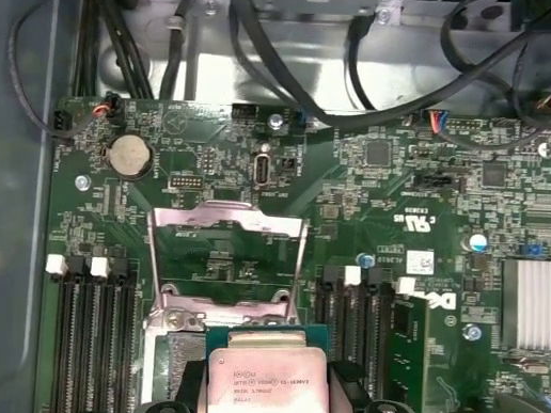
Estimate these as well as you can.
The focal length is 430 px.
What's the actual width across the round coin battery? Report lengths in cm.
2.4 cm

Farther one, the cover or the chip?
The cover

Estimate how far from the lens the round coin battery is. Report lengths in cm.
20.6 cm

